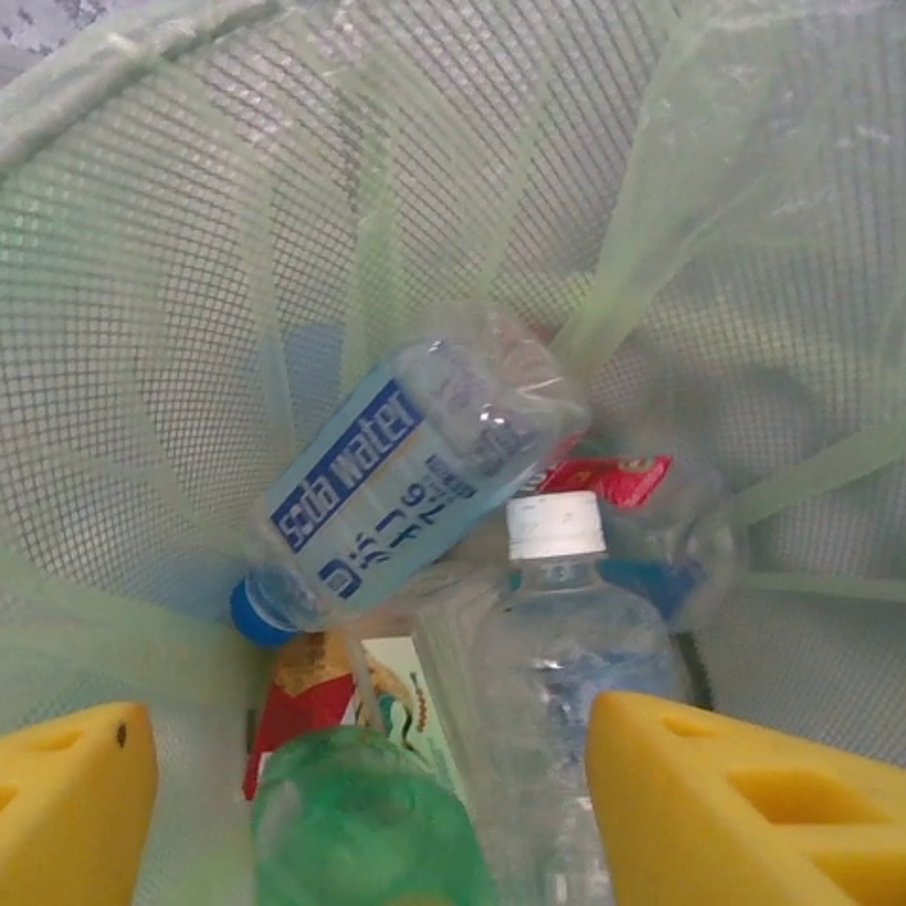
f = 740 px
Which side of the blue cap located at (270, 637), left or right as the camera sees it, would you poke so that it slides closer to the blue-labelled bottle located at (455, 419)?
left
If the blue cap located at (270, 637) were nudged toward the picture's centre line, which way would it travel, left or right?
right
If you index the photo as a matrix with rows counted from the top, does the blue cap located at (270, 637) sit in an earlier row than the blue-labelled bottle located at (455, 419)?
no
